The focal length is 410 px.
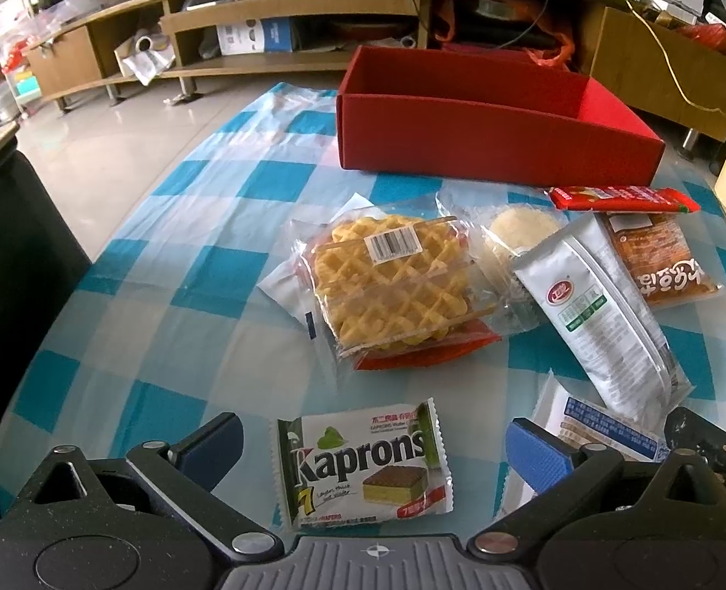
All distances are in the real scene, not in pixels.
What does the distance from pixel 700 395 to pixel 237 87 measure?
1291 mm

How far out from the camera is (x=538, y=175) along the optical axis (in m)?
0.313

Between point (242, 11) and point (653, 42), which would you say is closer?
point (653, 42)

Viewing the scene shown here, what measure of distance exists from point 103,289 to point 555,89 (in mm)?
499

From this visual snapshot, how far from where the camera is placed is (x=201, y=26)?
0.852 meters

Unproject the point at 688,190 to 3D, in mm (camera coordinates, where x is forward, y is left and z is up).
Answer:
(339, -355, 124)

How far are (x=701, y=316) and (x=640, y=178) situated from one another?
0.434ft

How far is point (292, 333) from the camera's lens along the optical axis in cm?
24.1

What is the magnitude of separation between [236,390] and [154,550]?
0.174 m

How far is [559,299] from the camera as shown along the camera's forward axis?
20.2 centimetres

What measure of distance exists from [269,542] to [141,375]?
0.208 metres

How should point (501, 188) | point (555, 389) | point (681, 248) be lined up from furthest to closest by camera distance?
point (501, 188)
point (681, 248)
point (555, 389)

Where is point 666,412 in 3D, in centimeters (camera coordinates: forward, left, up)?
(18.8, -18.0, -6.6)

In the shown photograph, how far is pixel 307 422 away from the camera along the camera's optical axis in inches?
7.62

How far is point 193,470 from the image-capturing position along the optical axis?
0.098 meters

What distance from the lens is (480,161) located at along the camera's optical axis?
31.3 cm

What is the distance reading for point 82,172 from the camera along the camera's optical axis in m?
0.928

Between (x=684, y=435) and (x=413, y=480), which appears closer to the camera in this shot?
(x=684, y=435)

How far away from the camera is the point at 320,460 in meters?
0.183

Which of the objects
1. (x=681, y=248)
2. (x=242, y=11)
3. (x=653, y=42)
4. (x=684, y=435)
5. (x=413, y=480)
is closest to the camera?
(x=684, y=435)

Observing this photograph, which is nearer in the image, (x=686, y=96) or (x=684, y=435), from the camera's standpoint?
(x=684, y=435)

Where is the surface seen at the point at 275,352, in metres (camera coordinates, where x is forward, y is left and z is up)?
(0.234, 0.051, -0.033)

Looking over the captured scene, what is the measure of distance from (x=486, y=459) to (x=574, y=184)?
0.809 feet
